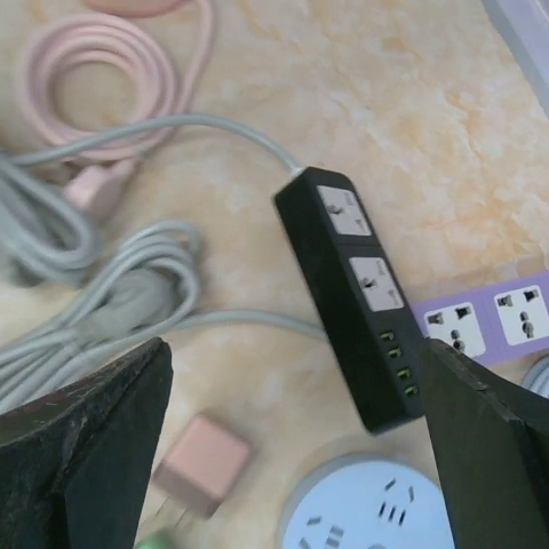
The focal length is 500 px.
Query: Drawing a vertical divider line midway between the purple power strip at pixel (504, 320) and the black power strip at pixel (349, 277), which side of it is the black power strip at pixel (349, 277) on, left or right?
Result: Left.
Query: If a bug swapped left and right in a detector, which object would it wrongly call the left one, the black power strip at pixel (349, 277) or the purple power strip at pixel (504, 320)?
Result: The purple power strip.
